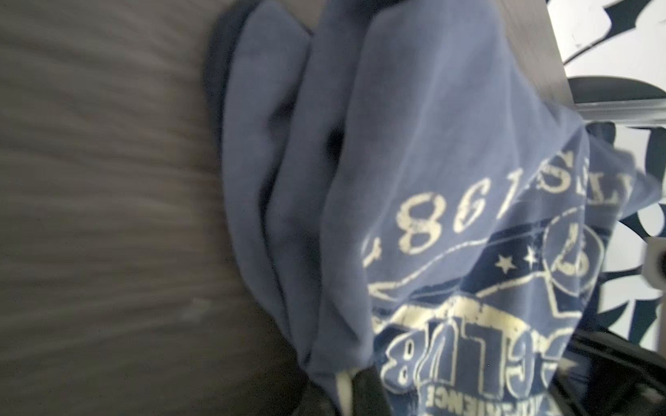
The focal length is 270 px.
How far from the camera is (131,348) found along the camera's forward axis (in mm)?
61

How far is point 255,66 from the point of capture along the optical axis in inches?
2.51

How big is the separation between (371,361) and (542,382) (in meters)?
0.12

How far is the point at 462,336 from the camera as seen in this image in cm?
12.3

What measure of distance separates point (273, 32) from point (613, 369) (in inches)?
9.04

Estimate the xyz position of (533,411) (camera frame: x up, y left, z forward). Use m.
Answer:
(-0.092, -0.096, 0.129)

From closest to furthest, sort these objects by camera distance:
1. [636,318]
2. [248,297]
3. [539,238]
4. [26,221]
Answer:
1. [26,221]
2. [248,297]
3. [539,238]
4. [636,318]

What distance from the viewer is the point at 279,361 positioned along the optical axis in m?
0.09

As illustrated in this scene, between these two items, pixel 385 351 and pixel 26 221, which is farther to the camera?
pixel 385 351

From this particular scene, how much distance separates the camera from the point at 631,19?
0.31m

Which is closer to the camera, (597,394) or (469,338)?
(469,338)

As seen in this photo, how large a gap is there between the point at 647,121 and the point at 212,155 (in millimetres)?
738

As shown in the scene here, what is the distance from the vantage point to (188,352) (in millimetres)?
70

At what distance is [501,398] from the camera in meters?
0.12

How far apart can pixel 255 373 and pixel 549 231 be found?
13.0cm

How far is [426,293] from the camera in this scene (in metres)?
0.10

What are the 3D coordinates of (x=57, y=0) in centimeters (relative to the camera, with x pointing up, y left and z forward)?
(3.2, 4.5, 4.4)

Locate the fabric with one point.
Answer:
(404, 181)
